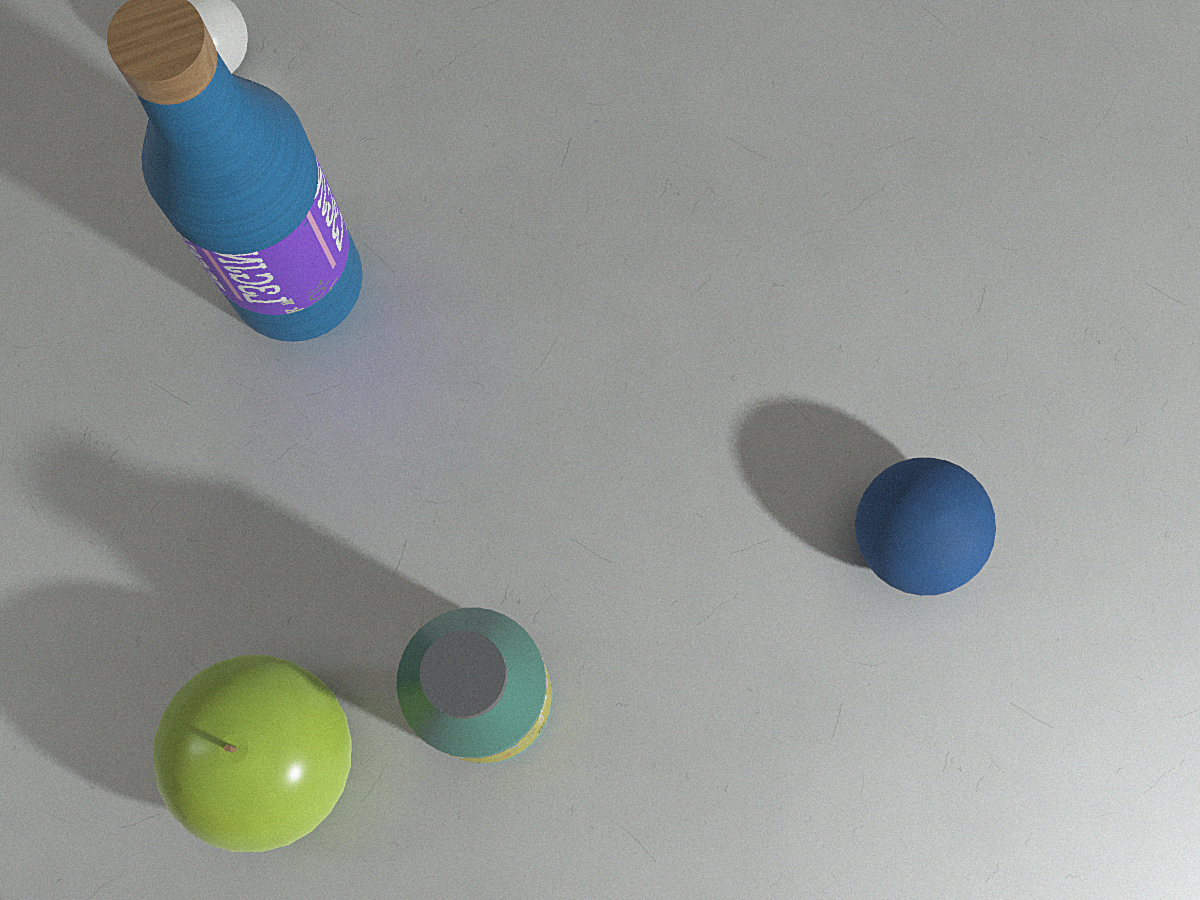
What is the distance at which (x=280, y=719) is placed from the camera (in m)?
0.624

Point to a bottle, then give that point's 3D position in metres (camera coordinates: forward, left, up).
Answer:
(236, 176), at (0.569, 0.125, 0.094)

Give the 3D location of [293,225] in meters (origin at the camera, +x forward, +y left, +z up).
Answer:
(0.612, 0.113, 0.083)

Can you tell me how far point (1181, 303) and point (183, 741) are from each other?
461 mm

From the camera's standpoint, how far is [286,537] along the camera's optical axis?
2.319ft

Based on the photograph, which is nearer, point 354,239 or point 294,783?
point 294,783

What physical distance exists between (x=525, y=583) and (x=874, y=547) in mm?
148

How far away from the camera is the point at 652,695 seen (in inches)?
27.22

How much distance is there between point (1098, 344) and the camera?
724 mm

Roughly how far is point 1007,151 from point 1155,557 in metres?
0.192

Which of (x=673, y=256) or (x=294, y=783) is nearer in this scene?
(x=294, y=783)

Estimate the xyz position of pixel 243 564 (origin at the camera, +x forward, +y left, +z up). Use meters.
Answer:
(0.704, 0.152, -0.049)

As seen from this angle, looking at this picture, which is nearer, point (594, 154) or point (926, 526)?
point (926, 526)

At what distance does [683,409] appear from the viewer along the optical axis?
718 mm

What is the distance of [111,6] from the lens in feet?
2.497

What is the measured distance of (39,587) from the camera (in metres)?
0.703

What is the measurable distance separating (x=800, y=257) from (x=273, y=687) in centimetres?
29.5

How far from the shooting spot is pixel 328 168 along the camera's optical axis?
0.743m
